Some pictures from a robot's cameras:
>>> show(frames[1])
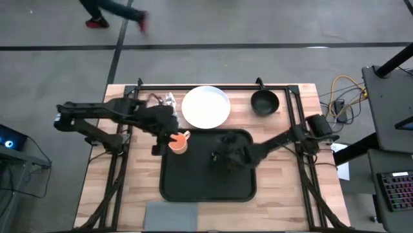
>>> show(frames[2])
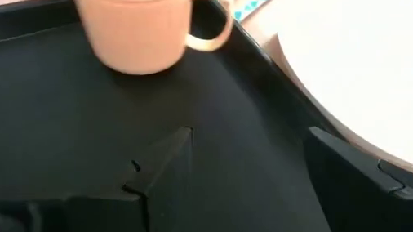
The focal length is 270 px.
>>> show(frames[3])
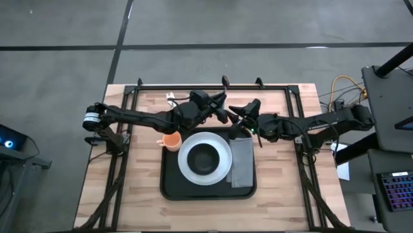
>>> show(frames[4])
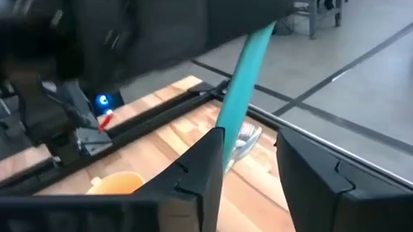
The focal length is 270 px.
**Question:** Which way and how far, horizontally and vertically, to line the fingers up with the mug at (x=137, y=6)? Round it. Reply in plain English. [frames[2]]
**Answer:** Getting the TCP in line with the mug at (x=137, y=6) takes 0.07 m to the left and 0.05 m up.

